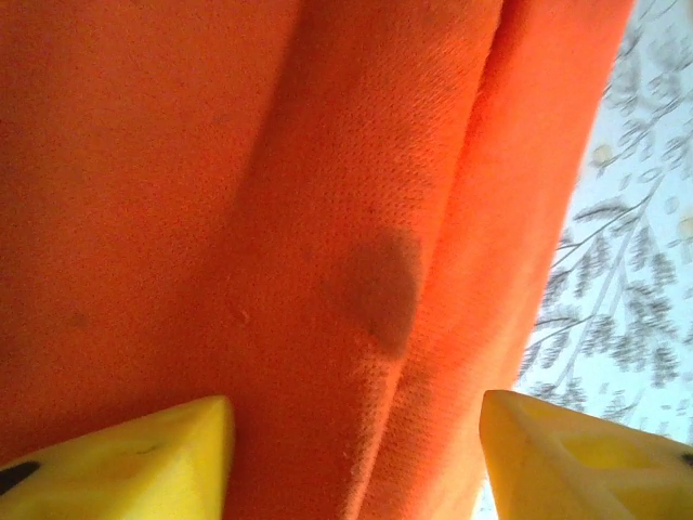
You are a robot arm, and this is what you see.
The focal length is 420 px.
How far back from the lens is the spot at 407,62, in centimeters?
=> I'd say 8.7cm.
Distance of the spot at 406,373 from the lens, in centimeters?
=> Roughly 10.3cm from the viewpoint.
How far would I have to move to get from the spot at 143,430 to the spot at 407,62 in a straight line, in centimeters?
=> My estimate is 8.8cm.
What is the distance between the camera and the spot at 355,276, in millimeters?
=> Somewhere near 88mm.
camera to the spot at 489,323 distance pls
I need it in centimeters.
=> Maybe 11.6cm.
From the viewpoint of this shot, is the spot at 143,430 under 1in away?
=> No
